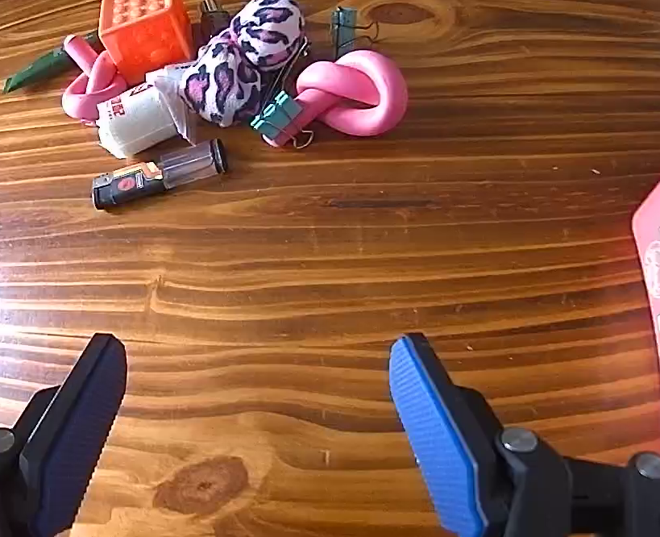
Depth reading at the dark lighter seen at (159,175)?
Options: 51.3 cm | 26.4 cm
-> 26.4 cm
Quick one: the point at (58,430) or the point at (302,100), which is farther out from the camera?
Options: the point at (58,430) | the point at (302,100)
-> the point at (302,100)
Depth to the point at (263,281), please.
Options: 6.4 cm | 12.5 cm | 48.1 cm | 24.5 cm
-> 24.5 cm
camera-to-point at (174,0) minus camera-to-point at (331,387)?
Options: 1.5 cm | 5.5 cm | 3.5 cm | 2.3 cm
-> 5.5 cm
